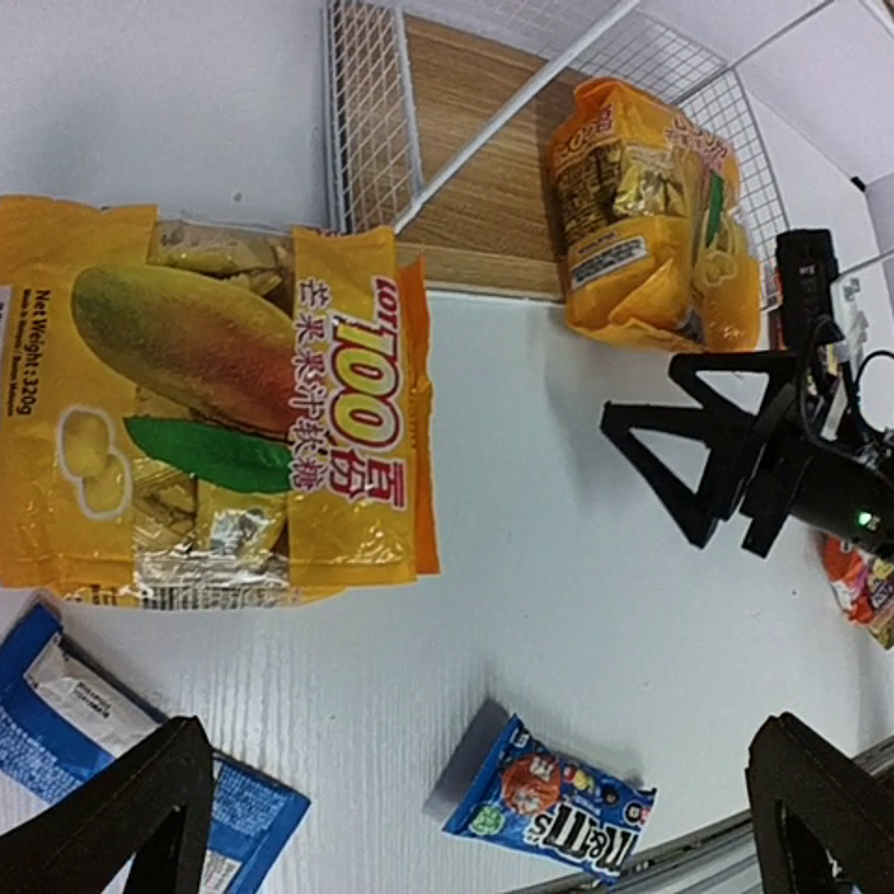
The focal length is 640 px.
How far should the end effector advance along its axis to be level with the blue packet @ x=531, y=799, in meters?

Along where the gripper points, the separation between its tips and the blue packet @ x=531, y=799 is 0.106 m.

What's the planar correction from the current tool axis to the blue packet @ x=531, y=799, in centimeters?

The alignment correction needed for the blue packet @ x=531, y=799 in the gripper frame is 2.3 cm right and 18.2 cm down.

